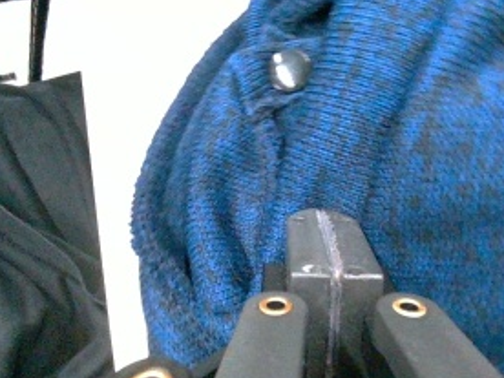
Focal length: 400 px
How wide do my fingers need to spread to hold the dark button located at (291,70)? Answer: 1.4 cm
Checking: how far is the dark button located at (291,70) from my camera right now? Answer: 13.5 cm
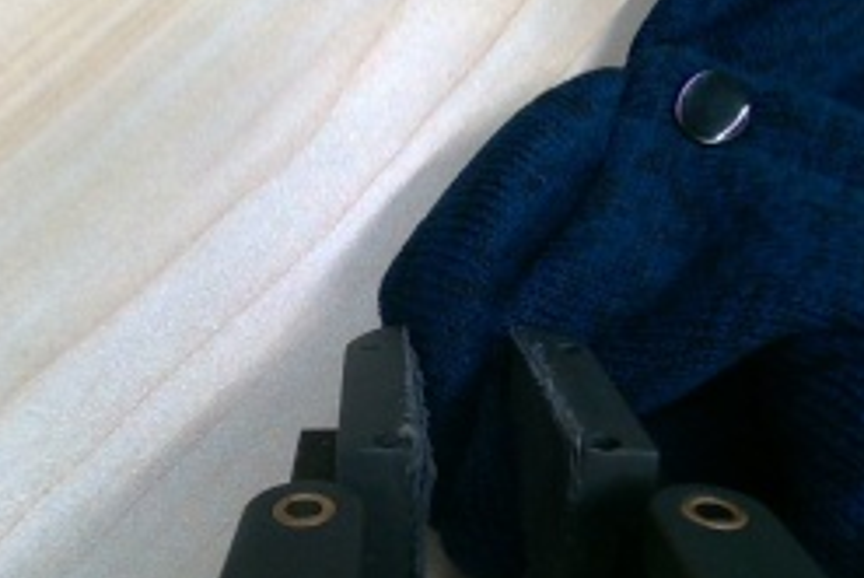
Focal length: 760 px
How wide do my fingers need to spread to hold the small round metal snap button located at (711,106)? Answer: 1.1 cm
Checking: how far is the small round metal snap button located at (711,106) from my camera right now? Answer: 11.3 cm
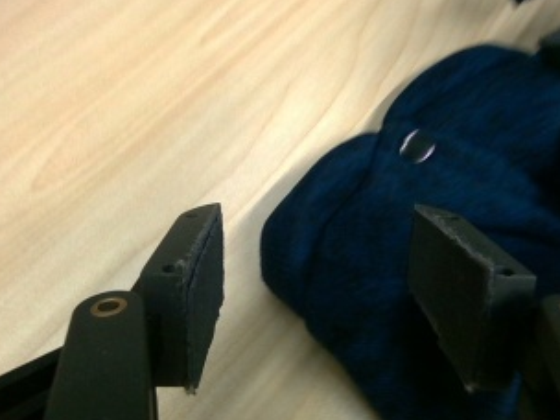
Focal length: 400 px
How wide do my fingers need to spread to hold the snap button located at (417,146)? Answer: 1.3 cm
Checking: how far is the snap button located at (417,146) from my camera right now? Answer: 17.0 cm
